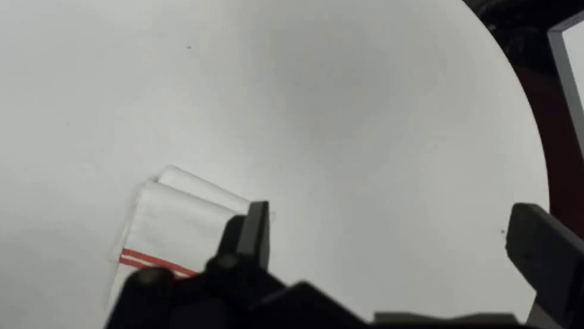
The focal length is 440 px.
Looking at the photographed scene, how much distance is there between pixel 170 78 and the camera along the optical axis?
0.497 metres

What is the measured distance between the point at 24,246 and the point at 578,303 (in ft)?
1.962

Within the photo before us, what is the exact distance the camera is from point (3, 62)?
0.475 meters

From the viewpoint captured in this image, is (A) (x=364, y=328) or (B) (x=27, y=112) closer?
(A) (x=364, y=328)

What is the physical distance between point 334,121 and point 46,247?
0.385 m

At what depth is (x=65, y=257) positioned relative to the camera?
55.2cm

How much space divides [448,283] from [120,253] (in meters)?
0.445

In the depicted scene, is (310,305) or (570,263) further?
(570,263)

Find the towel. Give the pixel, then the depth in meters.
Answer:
(179, 223), 0.512 meters

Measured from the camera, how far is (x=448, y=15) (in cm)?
50.5

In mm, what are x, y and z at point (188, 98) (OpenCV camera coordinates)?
(-118, -76, 506)

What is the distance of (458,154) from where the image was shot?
559 mm

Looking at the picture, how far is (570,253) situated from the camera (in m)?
0.125

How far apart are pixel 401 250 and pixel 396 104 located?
0.205 m

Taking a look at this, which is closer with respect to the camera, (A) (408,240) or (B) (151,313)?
(B) (151,313)

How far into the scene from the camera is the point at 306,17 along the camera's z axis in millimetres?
492

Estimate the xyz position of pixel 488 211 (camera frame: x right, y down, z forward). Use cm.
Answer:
(27.0, 6.5, 59.0)

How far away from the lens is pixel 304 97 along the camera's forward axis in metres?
0.517
